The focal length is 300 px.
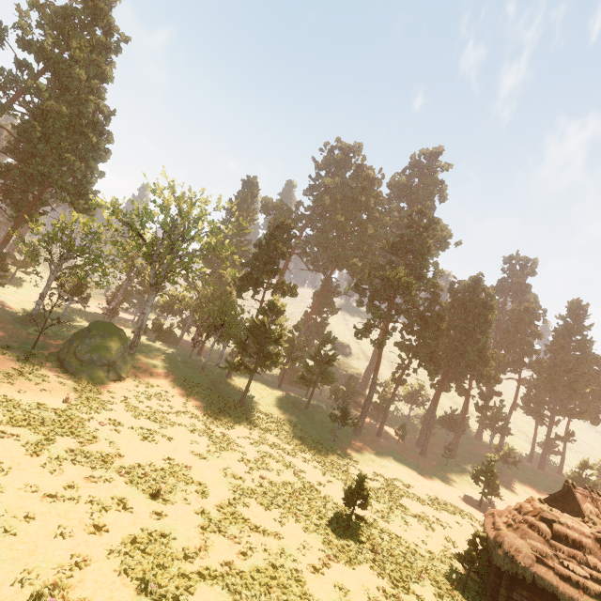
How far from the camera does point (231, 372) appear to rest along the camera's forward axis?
4203cm

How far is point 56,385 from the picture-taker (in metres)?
23.6

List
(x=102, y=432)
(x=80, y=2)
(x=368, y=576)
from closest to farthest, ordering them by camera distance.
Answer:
1. (x=368, y=576)
2. (x=102, y=432)
3. (x=80, y=2)

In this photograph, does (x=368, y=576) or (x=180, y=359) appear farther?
(x=180, y=359)

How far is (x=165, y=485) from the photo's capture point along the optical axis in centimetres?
1719

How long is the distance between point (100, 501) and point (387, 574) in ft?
49.8

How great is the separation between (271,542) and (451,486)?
33769 millimetres

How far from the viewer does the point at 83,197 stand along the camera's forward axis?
132 ft

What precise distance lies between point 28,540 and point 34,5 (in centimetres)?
5389

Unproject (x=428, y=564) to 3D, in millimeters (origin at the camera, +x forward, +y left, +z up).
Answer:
(19109, -8151, -16810)

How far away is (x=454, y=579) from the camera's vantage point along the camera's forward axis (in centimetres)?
1892

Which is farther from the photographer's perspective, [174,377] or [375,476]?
[174,377]

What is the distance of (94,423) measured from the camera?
20312 millimetres

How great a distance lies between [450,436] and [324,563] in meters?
56.8

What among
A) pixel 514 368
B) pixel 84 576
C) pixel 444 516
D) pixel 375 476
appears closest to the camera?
pixel 84 576

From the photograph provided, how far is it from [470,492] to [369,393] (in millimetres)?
18137

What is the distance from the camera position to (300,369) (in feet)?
201

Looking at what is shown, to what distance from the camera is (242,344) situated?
1444 inches

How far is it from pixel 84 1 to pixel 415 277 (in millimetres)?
57079

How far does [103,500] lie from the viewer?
46.1 ft

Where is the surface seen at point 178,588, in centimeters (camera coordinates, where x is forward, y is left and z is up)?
(1070, 433, -1024)

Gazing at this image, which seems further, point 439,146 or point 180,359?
point 439,146

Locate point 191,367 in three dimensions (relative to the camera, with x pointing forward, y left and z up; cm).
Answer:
(3962, 1443, -885)
